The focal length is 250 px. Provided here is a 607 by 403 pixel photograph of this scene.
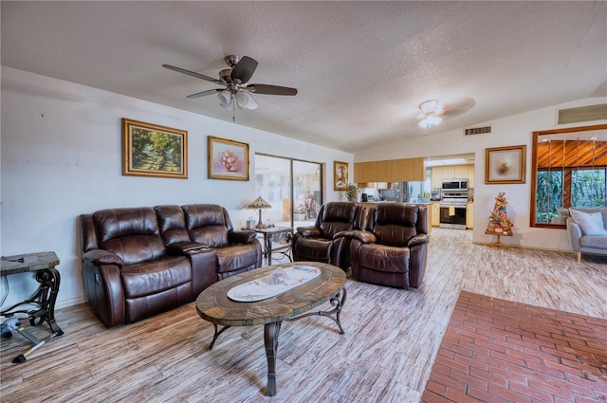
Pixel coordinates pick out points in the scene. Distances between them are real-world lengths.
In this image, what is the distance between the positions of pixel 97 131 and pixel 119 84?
62cm

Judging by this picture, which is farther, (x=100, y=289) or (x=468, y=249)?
(x=468, y=249)

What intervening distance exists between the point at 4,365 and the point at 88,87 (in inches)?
109

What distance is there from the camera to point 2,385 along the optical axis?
164cm

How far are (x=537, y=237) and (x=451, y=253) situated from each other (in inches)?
80.9

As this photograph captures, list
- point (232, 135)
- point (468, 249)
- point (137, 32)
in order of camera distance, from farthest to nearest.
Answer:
point (468, 249), point (232, 135), point (137, 32)

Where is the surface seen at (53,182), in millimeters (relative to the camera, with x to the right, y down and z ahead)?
(-2714, -206, 2693)

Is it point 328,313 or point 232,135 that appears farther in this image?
point 232,135

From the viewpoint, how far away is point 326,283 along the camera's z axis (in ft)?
6.81

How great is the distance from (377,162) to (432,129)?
1791 mm

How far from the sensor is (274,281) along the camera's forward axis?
2.08 m

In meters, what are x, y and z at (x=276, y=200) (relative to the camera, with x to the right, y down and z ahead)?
(-0.60, -0.02, 5.52)

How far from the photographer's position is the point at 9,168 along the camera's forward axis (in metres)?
2.46

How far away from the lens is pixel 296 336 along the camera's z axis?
218cm

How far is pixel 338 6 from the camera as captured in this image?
1.95 metres

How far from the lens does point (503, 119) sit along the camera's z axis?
560 centimetres

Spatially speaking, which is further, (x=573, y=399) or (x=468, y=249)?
(x=468, y=249)

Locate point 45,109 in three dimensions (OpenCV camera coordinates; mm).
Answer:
(-2742, -980, 2641)

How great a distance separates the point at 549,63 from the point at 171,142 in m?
5.29

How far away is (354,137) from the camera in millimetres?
6148

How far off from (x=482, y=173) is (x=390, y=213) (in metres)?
3.66

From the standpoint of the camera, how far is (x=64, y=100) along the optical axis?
2.74 metres

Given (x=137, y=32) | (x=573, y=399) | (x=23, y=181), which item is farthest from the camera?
(x=23, y=181)
